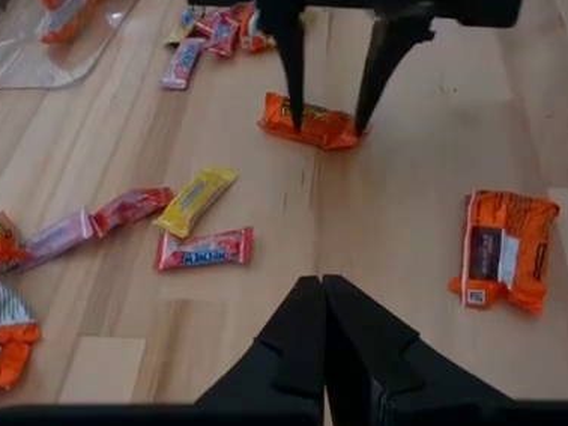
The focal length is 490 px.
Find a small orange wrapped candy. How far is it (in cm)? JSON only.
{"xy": [310, 122], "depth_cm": 33.7}
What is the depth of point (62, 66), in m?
0.460
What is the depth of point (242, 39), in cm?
42.0
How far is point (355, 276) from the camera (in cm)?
27.9
